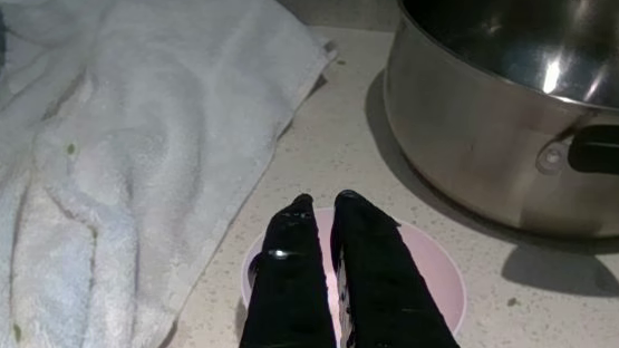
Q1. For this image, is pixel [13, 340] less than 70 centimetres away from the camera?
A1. yes

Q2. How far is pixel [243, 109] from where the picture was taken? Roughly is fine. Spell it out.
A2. fifty-two centimetres

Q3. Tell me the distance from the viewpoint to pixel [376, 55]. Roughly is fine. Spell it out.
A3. sixty-two centimetres

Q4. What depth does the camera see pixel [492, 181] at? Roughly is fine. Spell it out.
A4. forty-one centimetres

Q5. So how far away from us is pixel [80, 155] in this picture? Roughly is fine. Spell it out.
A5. forty-five centimetres

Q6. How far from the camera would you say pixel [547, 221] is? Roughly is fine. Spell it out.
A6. forty-one centimetres

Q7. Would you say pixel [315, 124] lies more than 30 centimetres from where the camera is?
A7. yes

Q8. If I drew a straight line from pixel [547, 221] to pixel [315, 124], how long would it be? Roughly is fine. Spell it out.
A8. nineteen centimetres

